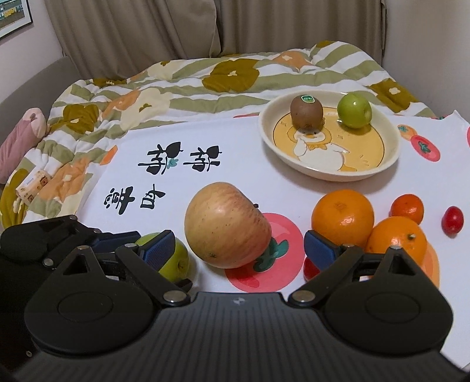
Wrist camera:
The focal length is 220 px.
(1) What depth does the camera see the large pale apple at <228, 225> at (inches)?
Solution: About 5.9 inches from the camera.
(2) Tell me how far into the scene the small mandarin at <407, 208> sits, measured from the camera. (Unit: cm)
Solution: Around 16.6 centimeters.
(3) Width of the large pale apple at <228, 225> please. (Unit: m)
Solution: I'd estimate 0.069 meters.
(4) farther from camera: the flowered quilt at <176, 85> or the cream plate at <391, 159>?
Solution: It would be the flowered quilt.
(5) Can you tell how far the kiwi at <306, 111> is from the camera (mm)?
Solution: Its depth is about 277 millimeters.
